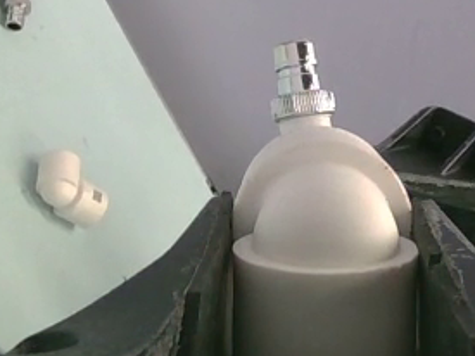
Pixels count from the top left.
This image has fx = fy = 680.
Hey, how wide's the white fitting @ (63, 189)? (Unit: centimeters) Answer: 3.4 centimeters.
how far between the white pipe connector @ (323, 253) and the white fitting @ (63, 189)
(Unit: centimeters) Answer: 49.5 centimeters.
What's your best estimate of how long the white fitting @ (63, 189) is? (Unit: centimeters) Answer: 7.1 centimeters.
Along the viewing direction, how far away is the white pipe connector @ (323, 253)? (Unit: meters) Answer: 0.119 meters.
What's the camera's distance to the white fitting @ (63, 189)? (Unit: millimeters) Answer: 559 millimeters.
